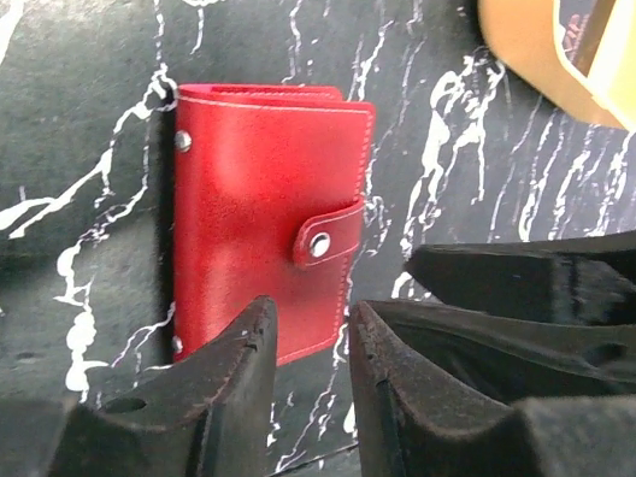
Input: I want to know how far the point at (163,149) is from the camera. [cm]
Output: 16.8 cm.
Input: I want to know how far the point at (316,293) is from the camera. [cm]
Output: 21.1 cm.
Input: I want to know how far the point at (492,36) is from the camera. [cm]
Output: 24.8 cm.
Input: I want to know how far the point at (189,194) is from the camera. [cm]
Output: 16.6 cm.
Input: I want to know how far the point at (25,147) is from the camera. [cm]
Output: 14.1 cm.
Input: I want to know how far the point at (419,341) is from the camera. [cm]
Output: 15.4 cm.
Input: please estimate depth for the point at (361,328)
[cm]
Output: 11.6 cm.
